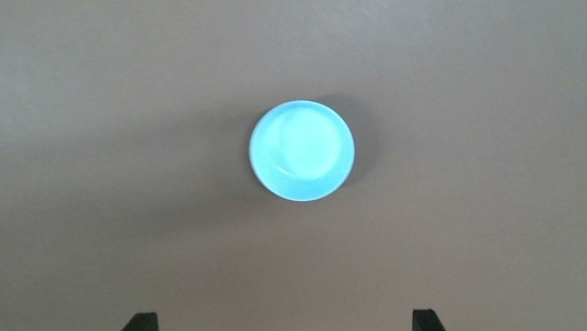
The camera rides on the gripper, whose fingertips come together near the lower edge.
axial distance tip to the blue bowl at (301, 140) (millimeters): 370
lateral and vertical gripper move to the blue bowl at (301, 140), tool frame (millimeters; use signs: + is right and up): (-2, 43)
